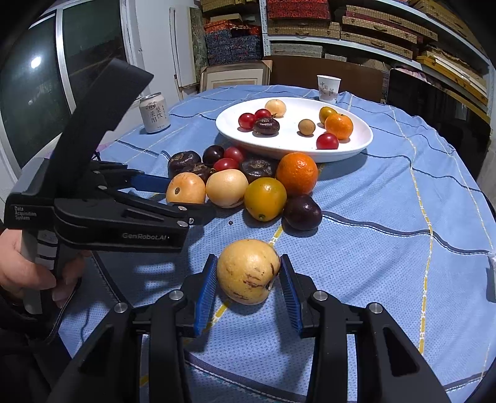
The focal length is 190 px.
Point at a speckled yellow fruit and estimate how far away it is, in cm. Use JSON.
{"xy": [248, 271], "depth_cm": 10.1}
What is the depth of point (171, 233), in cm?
10.4
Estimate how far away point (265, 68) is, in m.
1.124
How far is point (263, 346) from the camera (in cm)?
9.7
